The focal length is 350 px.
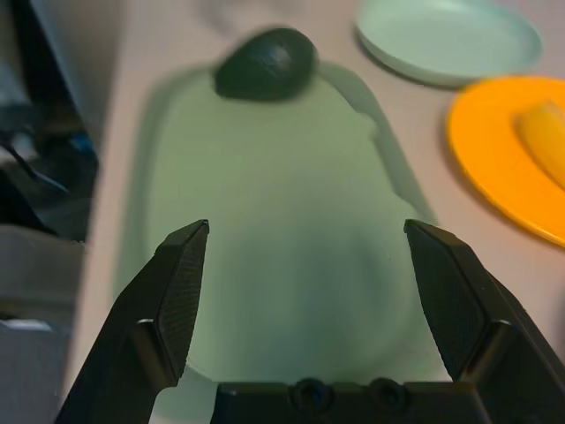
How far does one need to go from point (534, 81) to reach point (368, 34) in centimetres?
17.0

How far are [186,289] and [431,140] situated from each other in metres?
0.26

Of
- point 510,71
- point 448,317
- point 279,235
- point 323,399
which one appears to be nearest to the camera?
point 323,399

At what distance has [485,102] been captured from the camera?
30.7 cm

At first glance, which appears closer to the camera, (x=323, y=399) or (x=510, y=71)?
(x=323, y=399)

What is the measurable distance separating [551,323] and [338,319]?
0.410 ft

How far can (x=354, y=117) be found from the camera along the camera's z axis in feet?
1.02

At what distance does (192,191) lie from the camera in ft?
0.85

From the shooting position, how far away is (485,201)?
258mm

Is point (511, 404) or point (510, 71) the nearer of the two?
point (511, 404)

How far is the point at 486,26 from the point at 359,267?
0.36 metres

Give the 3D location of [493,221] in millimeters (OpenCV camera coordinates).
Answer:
(154, 7, 247)

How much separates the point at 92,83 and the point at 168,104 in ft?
2.65

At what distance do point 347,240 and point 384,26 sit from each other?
0.30 meters

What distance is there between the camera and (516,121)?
30.4 cm

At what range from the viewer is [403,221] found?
0.25 metres

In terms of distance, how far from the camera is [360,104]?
1.060 ft

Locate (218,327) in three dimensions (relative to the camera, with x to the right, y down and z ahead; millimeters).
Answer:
(-34, 67, 202)

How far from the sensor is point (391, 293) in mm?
214

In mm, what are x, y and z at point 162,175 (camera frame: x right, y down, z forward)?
(-89, -28, 269)

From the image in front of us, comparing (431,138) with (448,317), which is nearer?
(448,317)

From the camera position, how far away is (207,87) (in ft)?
1.09

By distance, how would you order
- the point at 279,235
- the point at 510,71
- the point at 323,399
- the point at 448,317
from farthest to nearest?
the point at 510,71, the point at 279,235, the point at 448,317, the point at 323,399
